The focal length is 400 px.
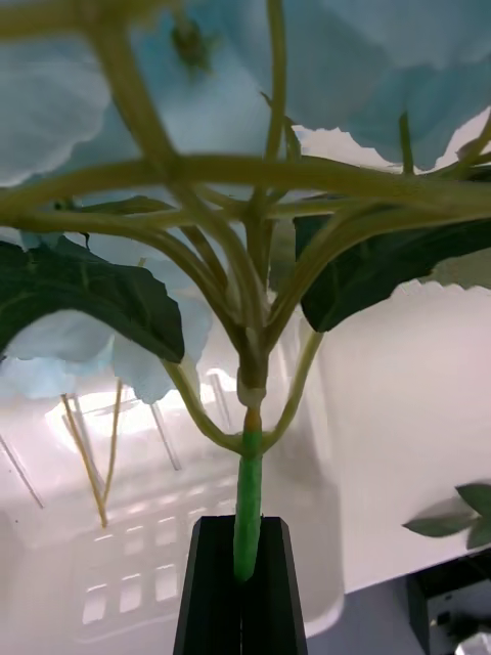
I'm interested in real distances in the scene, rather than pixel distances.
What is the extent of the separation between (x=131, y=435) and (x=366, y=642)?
2071 mm

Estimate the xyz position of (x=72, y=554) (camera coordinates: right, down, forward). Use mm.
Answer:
(-133, 176, 309)

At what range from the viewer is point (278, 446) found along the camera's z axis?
13.00 inches

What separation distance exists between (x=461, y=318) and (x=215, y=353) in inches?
7.72

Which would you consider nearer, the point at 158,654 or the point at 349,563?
the point at 158,654

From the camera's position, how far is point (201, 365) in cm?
29.0

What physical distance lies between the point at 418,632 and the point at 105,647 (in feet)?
6.478

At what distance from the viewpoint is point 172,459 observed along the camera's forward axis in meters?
0.315

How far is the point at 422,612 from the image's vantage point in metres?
1.548

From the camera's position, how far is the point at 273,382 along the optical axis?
0.304 m

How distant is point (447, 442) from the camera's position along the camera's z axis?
0.362 m

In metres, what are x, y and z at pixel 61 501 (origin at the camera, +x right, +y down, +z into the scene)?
(-0.143, 0.137, 0.313)

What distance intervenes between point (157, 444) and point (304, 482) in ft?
0.389

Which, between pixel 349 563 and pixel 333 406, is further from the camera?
pixel 349 563

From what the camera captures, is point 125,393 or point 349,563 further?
point 349,563

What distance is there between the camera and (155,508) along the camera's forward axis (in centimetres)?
32.6

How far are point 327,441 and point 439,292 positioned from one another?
14.1cm

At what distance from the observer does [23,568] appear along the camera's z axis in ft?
0.982

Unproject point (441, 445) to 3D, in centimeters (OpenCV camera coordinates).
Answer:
(18.0, 10.8, 36.3)

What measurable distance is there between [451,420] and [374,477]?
0.085 m

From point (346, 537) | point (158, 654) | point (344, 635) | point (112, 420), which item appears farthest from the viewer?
point (344, 635)

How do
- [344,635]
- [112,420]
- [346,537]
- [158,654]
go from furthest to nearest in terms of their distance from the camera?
1. [344,635]
2. [346,537]
3. [112,420]
4. [158,654]

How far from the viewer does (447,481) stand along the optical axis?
382 millimetres
